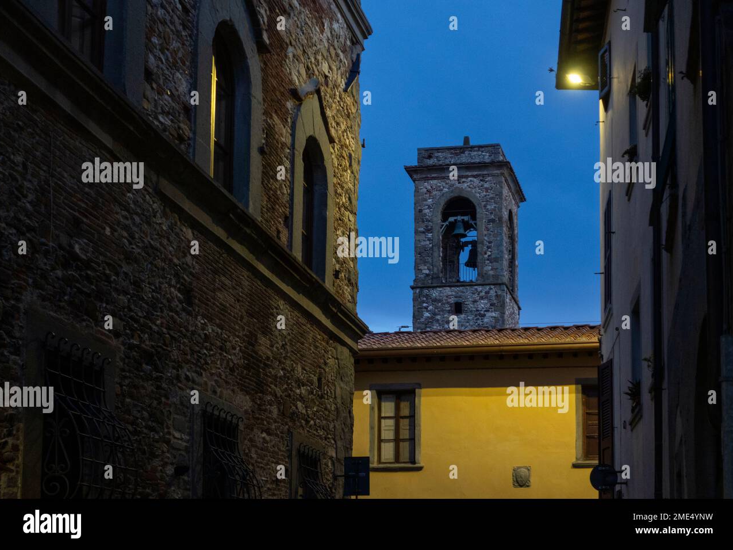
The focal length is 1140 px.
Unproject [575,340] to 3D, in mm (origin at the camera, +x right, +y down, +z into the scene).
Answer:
(4141, 1306, 22604)

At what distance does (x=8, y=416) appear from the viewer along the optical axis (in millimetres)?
7296

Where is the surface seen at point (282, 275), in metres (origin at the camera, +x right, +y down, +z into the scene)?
(-1.00, 0.01, 13.60)

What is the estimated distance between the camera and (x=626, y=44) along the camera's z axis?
45.6 ft

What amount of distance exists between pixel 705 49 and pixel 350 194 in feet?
38.9

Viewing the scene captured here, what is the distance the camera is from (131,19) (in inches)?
377

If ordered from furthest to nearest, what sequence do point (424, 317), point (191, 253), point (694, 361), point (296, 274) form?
point (424, 317) → point (296, 274) → point (191, 253) → point (694, 361)

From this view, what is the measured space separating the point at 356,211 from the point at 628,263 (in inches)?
217

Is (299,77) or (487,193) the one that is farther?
(487,193)

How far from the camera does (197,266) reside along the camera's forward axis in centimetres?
1091

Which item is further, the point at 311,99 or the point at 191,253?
the point at 311,99

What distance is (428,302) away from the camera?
1832 inches

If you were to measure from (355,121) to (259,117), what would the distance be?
511 cm

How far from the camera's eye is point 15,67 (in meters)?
7.44

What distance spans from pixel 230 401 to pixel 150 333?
2206 millimetres

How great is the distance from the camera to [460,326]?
1832 inches

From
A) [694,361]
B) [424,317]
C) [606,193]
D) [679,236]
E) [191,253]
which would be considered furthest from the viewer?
[424,317]

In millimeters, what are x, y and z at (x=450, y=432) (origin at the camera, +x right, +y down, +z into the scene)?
(1709, 3214, 23201)

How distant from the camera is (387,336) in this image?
24406mm

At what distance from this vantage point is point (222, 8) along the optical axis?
12.0 m

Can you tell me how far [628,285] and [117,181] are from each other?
6745 mm

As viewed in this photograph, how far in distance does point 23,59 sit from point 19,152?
61 centimetres

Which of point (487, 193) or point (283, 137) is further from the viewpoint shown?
point (487, 193)
